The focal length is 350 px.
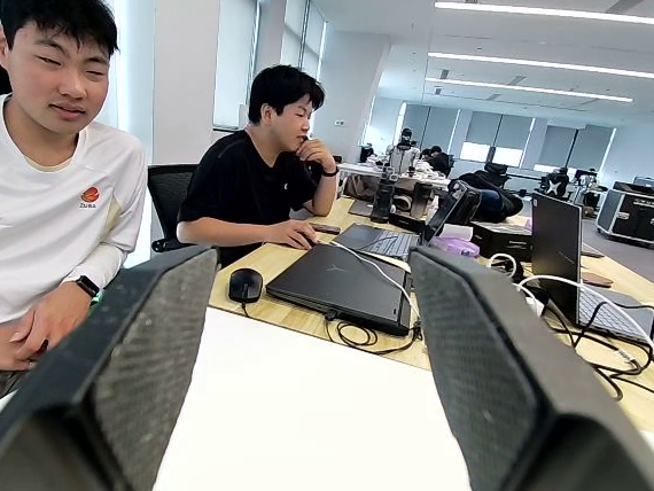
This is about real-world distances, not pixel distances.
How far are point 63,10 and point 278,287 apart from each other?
1.790 ft

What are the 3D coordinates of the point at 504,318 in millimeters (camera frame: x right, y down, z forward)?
(31, 13, 62)

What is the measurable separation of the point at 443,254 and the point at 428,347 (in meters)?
0.024

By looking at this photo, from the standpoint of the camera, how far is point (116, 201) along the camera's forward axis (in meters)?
0.733

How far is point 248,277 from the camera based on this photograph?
65.7 centimetres

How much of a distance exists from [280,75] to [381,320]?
714 mm

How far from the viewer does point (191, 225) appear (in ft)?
3.159

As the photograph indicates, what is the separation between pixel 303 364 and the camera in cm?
48.4

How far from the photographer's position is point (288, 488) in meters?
0.310

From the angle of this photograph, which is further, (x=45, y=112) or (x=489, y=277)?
(x=45, y=112)

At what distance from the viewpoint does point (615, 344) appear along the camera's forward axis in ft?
2.251

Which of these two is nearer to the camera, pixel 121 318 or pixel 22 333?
pixel 121 318

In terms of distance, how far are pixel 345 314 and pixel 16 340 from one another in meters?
0.529

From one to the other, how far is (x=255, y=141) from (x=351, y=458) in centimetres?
88.3

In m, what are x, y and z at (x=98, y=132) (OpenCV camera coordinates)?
(-0.463, -0.229, 0.691)

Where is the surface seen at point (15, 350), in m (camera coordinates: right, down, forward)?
(-0.483, 0.163, 0.522)

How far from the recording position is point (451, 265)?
77 mm

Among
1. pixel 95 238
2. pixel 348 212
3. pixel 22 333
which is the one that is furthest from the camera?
pixel 348 212

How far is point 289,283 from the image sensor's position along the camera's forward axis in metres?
0.706

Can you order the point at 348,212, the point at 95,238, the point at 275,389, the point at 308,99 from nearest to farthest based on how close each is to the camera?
1. the point at 275,389
2. the point at 95,238
3. the point at 308,99
4. the point at 348,212

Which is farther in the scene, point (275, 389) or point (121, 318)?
point (275, 389)

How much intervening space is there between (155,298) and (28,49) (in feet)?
2.166

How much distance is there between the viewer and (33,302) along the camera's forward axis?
63.1cm
